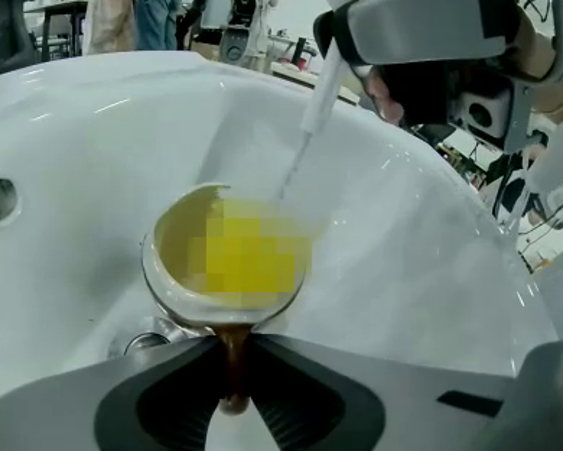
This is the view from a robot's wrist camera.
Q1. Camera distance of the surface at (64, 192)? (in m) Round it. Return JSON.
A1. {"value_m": 0.09}

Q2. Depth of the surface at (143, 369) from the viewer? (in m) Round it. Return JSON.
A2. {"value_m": 0.06}

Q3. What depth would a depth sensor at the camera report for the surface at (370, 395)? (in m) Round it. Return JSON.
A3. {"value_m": 0.06}

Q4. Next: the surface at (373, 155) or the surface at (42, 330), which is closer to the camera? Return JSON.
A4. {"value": "surface at (42, 330)"}

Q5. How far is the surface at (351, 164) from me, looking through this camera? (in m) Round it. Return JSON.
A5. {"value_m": 0.26}

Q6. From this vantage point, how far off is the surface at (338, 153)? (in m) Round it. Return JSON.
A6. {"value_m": 0.25}

